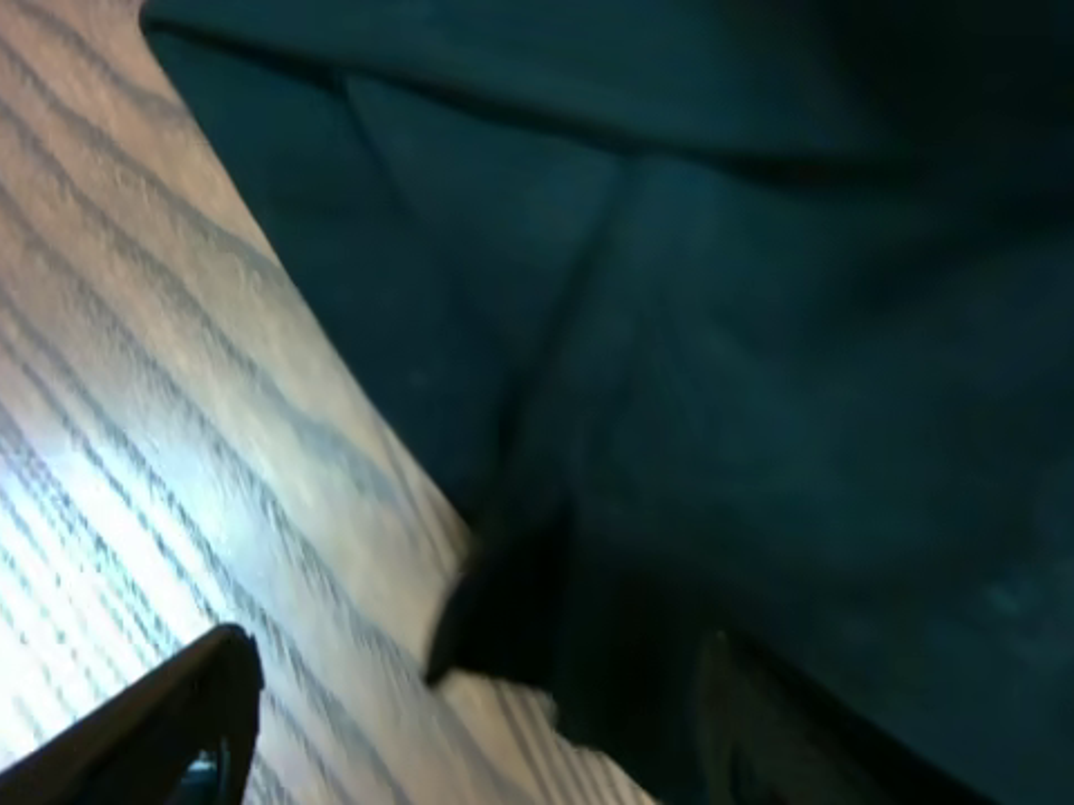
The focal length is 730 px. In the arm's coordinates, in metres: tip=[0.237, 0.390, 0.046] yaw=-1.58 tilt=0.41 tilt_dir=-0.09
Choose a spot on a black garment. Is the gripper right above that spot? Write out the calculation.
Black garment: pixel (737, 256)
Where the gripper would land: (466, 565)
Gap right in the picture: about 0.054 m
Gap up in the picture: about 0.063 m
Picture right, in the arm's axes = (cos(yaw), sin(yaw)) = (cos(-1.58), sin(-1.58)) = (-0.009, -1.000)
Picture up, in the arm's axes = (-sin(yaw), cos(yaw)) = (1.000, -0.009)
Move = gap right * picture right + gap up * picture up = 0.054 * (-0.009, -1.000) + 0.063 * (1.000, -0.009) = (0.063, -0.055) m
Goal = tip + move = (0.237, 0.390) + (0.063, -0.055) = (0.300, 0.335) m
Distance to move = sqrt(0.063^2 + (-0.055)^2) = 0.084 m
Lined up (within 0.02 m)? 0.084 >= 0.02, so no
